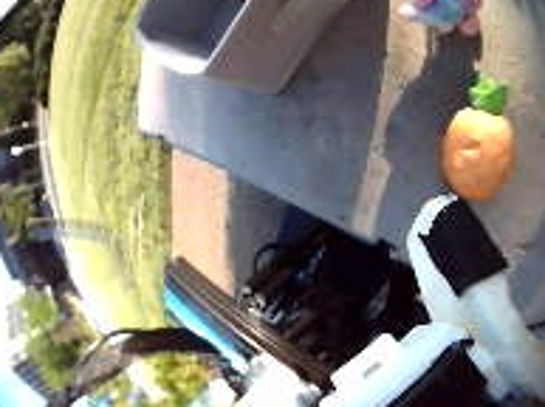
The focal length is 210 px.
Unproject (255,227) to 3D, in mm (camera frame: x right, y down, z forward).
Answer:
(-95, 134, 1205)

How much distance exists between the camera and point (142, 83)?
558mm

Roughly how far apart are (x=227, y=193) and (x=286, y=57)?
3.347 feet

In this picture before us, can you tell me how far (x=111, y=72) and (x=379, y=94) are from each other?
2727mm

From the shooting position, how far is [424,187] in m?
0.269

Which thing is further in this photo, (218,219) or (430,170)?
(218,219)

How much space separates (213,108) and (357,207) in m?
0.353

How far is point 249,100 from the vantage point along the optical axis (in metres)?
0.384

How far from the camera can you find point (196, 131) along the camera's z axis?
48.8 centimetres

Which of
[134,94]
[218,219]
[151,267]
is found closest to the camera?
[218,219]

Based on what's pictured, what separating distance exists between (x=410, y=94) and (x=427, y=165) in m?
0.100

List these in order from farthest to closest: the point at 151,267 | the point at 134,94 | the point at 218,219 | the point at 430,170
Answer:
the point at 151,267 → the point at 134,94 → the point at 218,219 → the point at 430,170

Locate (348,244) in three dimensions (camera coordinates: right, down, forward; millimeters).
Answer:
(202, 106, 544)

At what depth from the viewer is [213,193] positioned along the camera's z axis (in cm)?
132.5

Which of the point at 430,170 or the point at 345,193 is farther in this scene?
the point at 345,193

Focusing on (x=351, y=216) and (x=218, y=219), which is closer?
(x=351, y=216)

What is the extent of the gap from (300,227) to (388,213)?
13.49 inches

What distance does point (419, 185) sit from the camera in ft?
0.894

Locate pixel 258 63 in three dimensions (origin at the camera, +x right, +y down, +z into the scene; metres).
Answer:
(-0.019, -0.184, 0.257)

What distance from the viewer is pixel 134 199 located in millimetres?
2019

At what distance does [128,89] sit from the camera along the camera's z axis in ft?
5.271

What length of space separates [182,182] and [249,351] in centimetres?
139.7

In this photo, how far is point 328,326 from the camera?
17.56 inches
